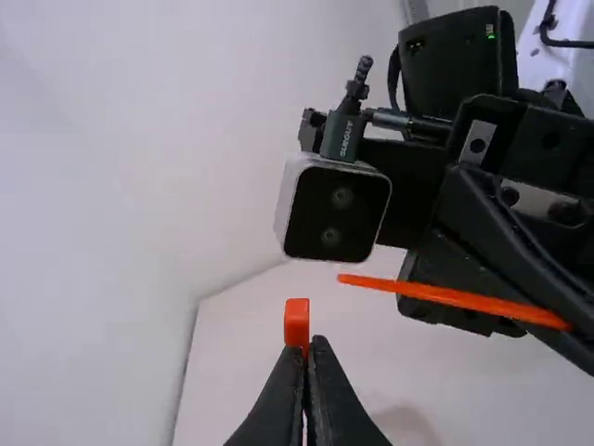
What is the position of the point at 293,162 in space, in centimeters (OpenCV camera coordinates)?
(-0.5, -2.7, 15.1)

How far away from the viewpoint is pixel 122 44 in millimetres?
771

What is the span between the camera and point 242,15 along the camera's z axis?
2.571ft

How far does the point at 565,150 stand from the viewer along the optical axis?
0.143 metres

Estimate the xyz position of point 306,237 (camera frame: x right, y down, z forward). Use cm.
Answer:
(0.1, 0.4, 15.1)

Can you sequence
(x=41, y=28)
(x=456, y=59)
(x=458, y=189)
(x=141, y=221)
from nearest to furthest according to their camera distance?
(x=458, y=189), (x=456, y=59), (x=41, y=28), (x=141, y=221)

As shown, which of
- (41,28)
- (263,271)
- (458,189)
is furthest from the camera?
(263,271)

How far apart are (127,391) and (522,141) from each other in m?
0.670

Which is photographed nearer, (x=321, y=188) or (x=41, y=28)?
(x=321, y=188)

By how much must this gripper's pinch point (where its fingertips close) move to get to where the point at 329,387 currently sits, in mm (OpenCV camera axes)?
(4, -5, -28)

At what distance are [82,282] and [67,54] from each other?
0.496 m

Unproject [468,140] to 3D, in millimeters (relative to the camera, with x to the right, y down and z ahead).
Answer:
(69, -36, 152)

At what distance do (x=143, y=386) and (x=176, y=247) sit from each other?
1.310ft

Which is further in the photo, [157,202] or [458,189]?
[157,202]

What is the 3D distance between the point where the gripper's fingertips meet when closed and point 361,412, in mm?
36

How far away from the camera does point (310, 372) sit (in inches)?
3.03

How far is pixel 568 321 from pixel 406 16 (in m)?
0.907

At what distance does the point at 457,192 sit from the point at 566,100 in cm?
16.9

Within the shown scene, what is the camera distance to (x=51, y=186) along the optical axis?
0.678 m

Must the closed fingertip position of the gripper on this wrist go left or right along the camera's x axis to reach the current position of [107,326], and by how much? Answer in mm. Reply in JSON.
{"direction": "left", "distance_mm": 349}

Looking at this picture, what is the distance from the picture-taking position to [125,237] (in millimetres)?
843

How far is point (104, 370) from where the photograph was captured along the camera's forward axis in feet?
1.892

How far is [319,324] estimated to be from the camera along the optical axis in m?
0.721

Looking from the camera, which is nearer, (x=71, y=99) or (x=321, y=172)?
(x=321, y=172)

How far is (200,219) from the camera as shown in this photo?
0.943m

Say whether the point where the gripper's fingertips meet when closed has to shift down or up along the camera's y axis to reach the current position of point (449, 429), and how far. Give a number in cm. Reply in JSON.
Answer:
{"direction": "down", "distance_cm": 21.8}

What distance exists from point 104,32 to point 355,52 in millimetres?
548
